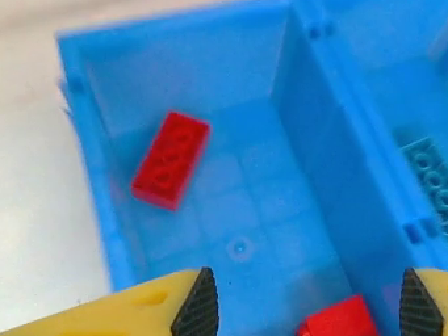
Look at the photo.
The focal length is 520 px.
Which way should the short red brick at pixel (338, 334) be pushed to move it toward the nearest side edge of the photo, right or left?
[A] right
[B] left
A
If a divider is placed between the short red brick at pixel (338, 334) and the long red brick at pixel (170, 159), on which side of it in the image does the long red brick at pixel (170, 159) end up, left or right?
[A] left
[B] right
A
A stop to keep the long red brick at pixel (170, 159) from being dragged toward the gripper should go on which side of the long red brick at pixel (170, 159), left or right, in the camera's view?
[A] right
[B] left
A
